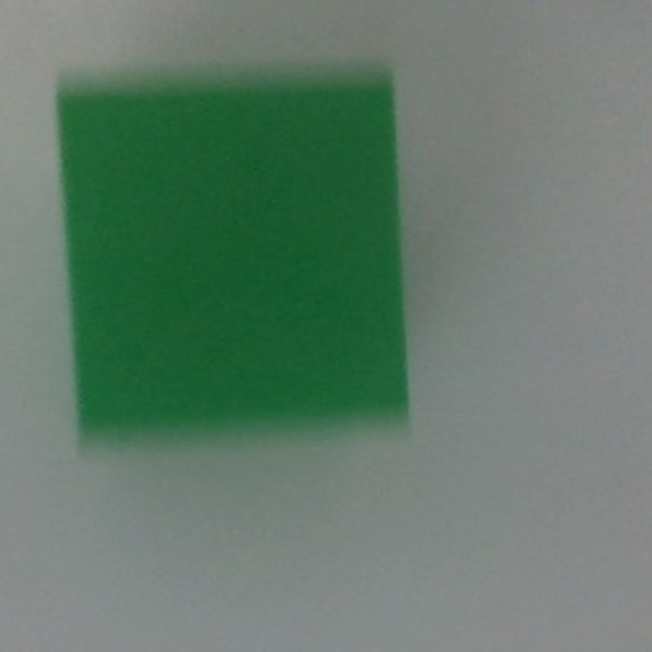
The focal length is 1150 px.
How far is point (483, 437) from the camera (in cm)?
22.7
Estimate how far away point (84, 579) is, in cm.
22.1
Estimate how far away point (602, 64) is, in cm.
22.6
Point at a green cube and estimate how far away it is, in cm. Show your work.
Pixel: (234, 254)
Endpoints: (67, 265), (399, 247)
Apparent span = √((399 - 67)² + (265 - 247)²) = 332 px
Real span ≈ 4.9 cm
Distance from the camera = focal length × real span / apparent span = 1150 × 4.9 / 332 = 17.0 cm
